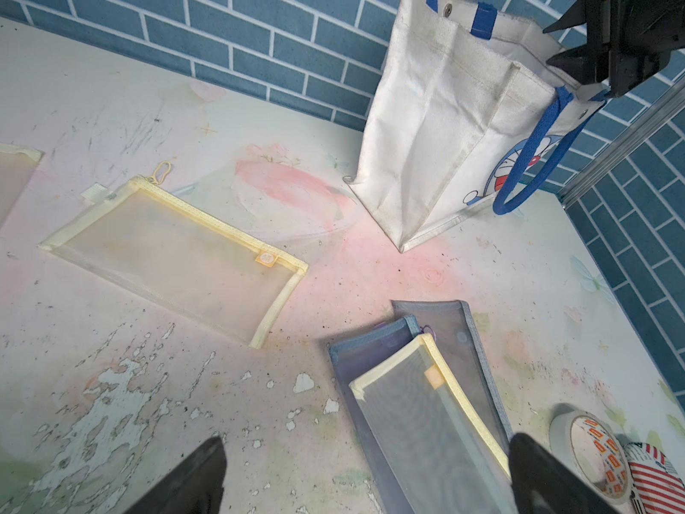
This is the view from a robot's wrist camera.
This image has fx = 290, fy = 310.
Prompt: quick check: the tape roll at pixel <561, 428> left or right of the tool tip
A: left
B: right
Response: B

Prompt: quick check: the lone yellow pouch at pixel <173, 254> left or right of the tool tip
A: right
B: left
Response: B

Prompt: what is distance of the tape roll at pixel <561, 428> to the camera
A: 223 mm
B: 352 mm
Response: B

Prompt: What is the remaining forward travel for the fingers to reach the lone yellow pouch at pixel <173, 254>?
A: 221 mm
B: 333 mm
Response: A

